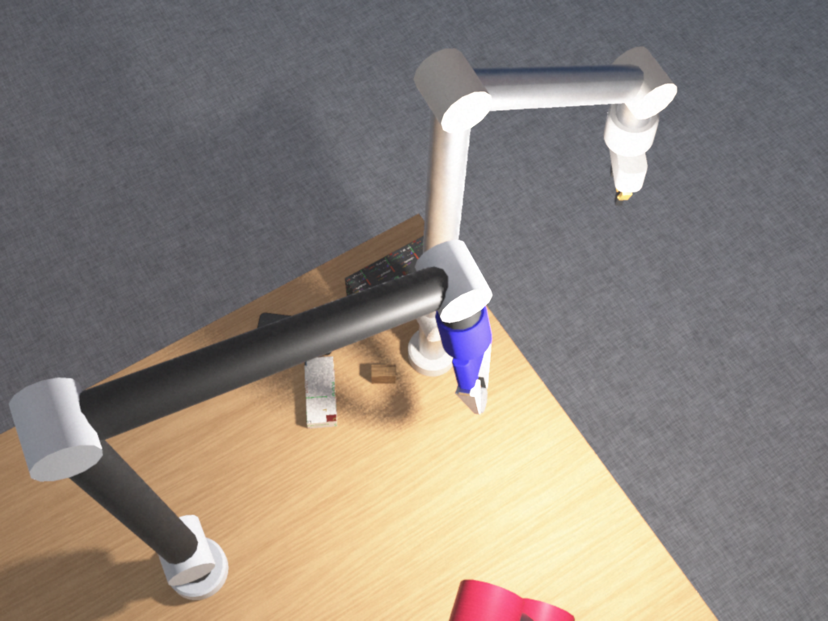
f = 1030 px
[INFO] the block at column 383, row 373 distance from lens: 1.8 meters
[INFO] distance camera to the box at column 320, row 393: 1.8 meters
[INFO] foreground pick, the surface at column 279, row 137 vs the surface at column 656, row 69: The surface at column 656, row 69
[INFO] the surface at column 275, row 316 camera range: 1.9 meters
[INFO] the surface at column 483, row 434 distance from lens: 1.8 meters
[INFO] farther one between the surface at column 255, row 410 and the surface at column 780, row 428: The surface at column 780, row 428
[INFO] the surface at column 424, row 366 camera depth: 1.8 meters
